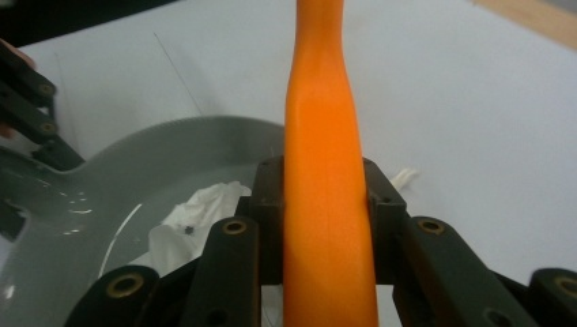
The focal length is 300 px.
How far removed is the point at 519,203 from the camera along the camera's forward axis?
0.177 m

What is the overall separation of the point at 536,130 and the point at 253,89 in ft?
0.693

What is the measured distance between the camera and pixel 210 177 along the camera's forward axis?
19.5 centimetres

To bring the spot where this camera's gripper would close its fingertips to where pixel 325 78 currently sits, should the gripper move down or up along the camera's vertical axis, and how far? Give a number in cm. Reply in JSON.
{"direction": "up", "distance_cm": 3.5}

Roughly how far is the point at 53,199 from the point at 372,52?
259mm

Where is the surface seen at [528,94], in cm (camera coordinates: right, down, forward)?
(18.6, -5.3, 22.7)

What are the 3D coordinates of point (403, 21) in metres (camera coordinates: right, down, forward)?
(0.114, -0.140, 0.290)

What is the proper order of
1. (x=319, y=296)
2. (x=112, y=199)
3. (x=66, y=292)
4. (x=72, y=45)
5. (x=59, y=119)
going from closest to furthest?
1. (x=319, y=296)
2. (x=66, y=292)
3. (x=112, y=199)
4. (x=59, y=119)
5. (x=72, y=45)

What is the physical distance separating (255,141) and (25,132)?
12.7cm

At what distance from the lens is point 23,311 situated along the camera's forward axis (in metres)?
0.135

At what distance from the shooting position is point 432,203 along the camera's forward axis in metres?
0.179

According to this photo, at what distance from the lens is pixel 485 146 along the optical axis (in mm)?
202

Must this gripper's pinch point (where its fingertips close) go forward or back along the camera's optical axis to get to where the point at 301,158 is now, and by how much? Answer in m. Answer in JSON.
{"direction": "back", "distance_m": 0.026}

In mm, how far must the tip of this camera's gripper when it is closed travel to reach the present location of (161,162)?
114

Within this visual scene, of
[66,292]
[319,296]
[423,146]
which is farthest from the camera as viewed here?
[423,146]

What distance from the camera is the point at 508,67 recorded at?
0.246 m

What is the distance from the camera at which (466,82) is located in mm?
238

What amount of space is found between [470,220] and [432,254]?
13.7cm

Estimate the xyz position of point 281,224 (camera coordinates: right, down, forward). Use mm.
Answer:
(-2, 16, 78)

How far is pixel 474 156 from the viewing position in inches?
7.77

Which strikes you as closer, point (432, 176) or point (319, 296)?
point (319, 296)

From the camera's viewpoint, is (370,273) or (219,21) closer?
(370,273)

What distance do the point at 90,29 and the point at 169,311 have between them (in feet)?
1.172

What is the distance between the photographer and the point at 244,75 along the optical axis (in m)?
0.256

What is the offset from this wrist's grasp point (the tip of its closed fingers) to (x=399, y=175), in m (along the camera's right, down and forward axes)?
(0.064, 0.001, 0.080)

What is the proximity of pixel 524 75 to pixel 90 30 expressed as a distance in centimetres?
41.4

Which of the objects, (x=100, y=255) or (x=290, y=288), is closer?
(x=290, y=288)
